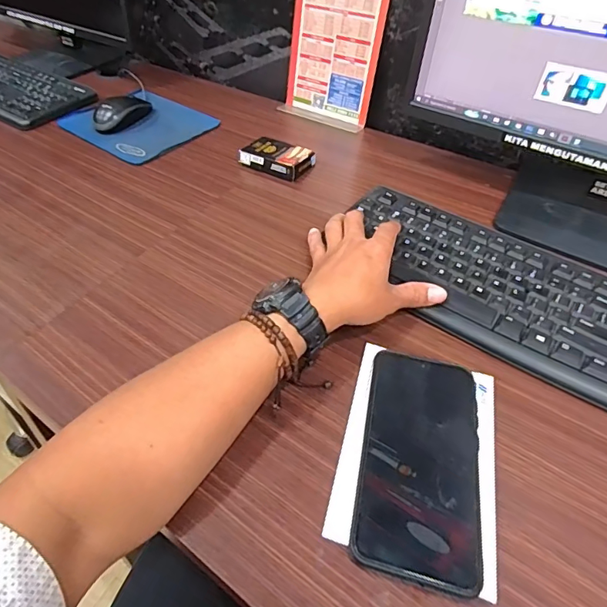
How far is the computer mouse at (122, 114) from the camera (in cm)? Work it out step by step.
Edge pixels: (93, 120), (152, 105)
Actual span across the line of sight ≈ 9.7 cm
Span in pixels = √((152 − 93)² + (120 − 105)²) = 61 px
Focal length ≈ 460 px
Depth = focal length × actual span / span in pixels = 460 × 9.7 / 61 = 73.1 cm
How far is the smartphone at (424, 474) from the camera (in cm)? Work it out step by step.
Edge pixels: (441, 362), (412, 582)
Actual span across the line of sight ≈ 16.2 cm
Span in pixels = √((441 − 412)² + (582 − 362)²) = 222 px
Depth = focal length × actual span / span in pixels = 460 × 16.2 / 222 = 33.6 cm
